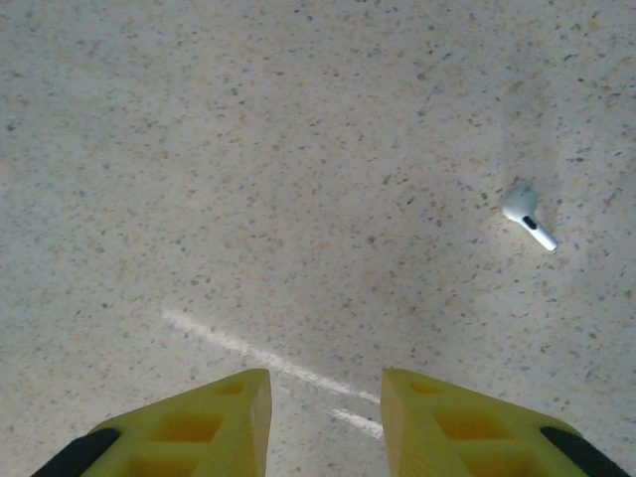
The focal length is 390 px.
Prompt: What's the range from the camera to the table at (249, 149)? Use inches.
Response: 8.5 inches

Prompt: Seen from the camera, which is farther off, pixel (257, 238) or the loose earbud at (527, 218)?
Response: pixel (257, 238)

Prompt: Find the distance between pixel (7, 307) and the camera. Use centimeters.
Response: 27.8 centimeters

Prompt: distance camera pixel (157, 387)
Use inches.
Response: 9.9 inches

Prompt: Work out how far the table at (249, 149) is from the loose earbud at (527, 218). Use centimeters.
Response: 14.4 centimeters

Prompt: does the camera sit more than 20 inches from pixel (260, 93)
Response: no

